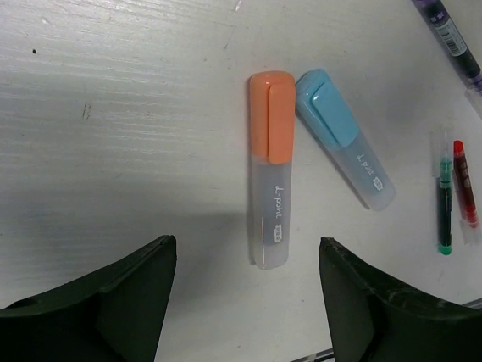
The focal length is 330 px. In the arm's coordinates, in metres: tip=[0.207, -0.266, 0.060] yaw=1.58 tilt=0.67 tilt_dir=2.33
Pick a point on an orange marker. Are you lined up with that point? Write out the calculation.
Orange marker: at (273, 91)
Where the gripper would land if lowered straight down: (206, 205)
Offset right in the image ≈ 0.032 m
Offset up in the image ≈ 0.061 m
Image right, in the arm's axes = (cos(yaw), sin(yaw)) = (cos(1.58), sin(1.58)) = (-0.009, 1.000)
Image up, in the arm's axes = (-sin(yaw), cos(yaw)) = (-1.000, -0.009)
Move = offset right × image right + offset up × image up = 0.032 × (-0.009, 1.000) + 0.061 × (-1.000, -0.009) = (-0.061, 0.031) m
Goal = tip + move = (0.207, -0.266) + (-0.061, 0.031) = (0.146, -0.235) m
Length of the move = √((-0.061)² + 0.031²) = 0.068 m
Lined up (within 0.02 m)? 0.068 ≥ 0.02, so no
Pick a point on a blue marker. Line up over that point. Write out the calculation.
Blue marker: at (321, 106)
Where the gripper would land if lowered straight down: (206, 205)
Offset right in the image ≈ 0.060 m
Offset up in the image ≈ 0.051 m
Image right, in the arm's axes = (cos(yaw), sin(yaw)) = (cos(1.58), sin(1.58)) = (-0.009, 1.000)
Image up, in the arm's axes = (-sin(yaw), cos(yaw)) = (-1.000, -0.009)
Move = offset right × image right + offset up × image up = 0.060 × (-0.009, 1.000) + 0.051 × (-1.000, -0.009) = (-0.052, 0.060) m
Goal = tip + move = (0.207, -0.266) + (-0.052, 0.060) = (0.155, -0.206) m
Length of the move = √((-0.052)² + 0.060²) = 0.079 m
Lined up before the move (within 0.02 m)? 0.079 ≥ 0.02, so no
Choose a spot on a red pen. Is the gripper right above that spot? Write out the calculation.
Red pen: at (470, 225)
Where the gripper would land if lowered straight down: (206, 205)
Offset right in the image ≈ 0.271 m
Offset up in the image ≈ -0.082 m
Image right, in the arm's axes = (cos(yaw), sin(yaw)) = (cos(1.58), sin(1.58)) = (-0.009, 1.000)
Image up, in the arm's axes = (-sin(yaw), cos(yaw)) = (-1.000, -0.009)
Move = offset right × image right + offset up × image up = 0.271 × (-0.009, 1.000) + (-0.082) × (-1.000, -0.009) = (0.080, 0.272) m
Goal = tip + move = (0.207, -0.266) + (0.080, 0.272) = (0.287, 0.006) m
Length of the move = √(0.080² + 0.272²) = 0.284 m
Lined up (within 0.02 m)? 0.284 ≥ 0.02, so no
